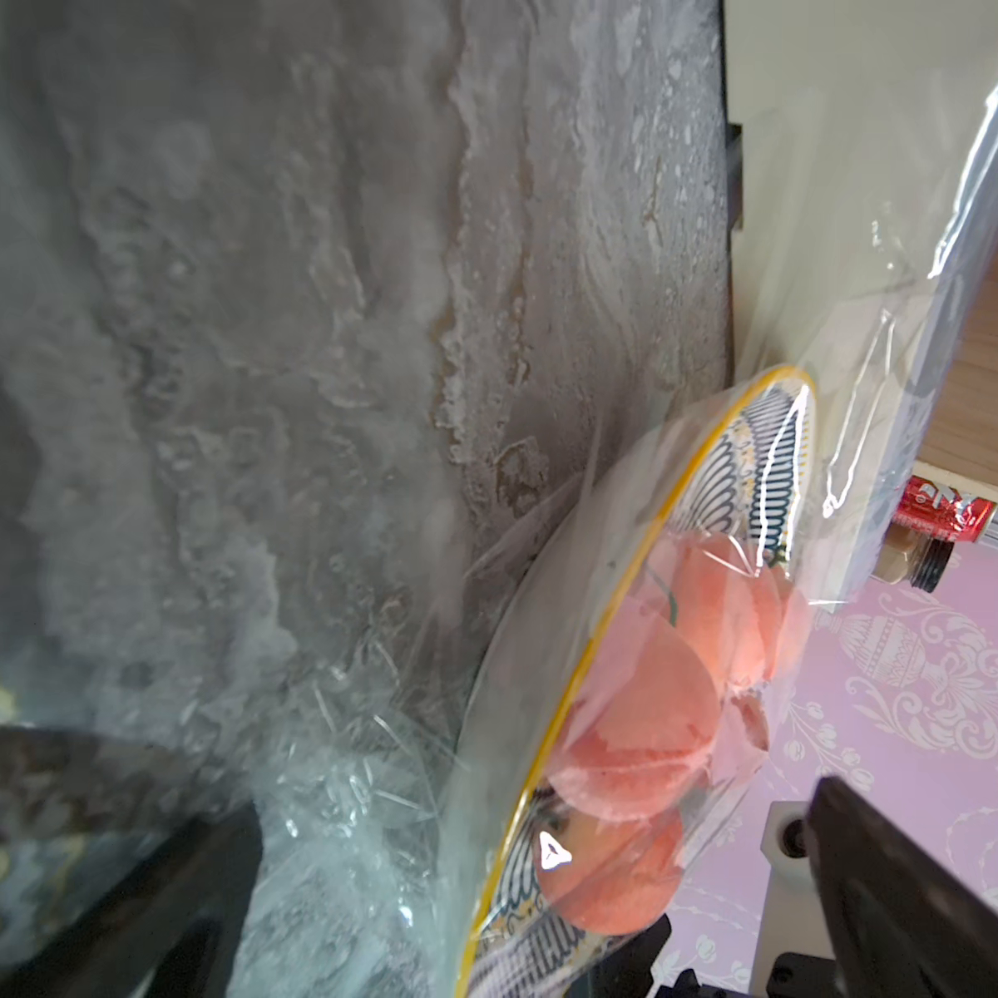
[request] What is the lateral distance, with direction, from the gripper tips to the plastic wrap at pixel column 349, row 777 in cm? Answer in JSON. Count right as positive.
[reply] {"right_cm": -3.9}
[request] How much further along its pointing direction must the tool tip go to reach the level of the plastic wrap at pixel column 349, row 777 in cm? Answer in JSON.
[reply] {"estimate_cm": 1.6}
